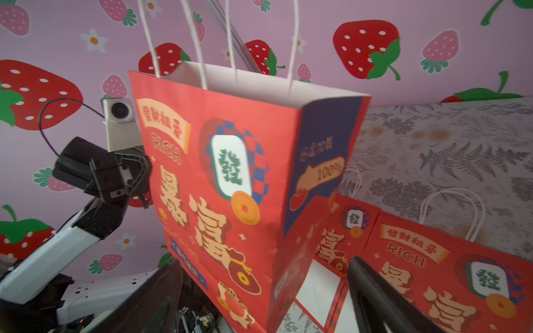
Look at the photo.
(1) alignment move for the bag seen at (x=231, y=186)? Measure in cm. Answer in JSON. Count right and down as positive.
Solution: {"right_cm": -2.4, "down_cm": -1.5}
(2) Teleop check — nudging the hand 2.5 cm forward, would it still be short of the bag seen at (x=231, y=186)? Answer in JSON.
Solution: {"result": true}
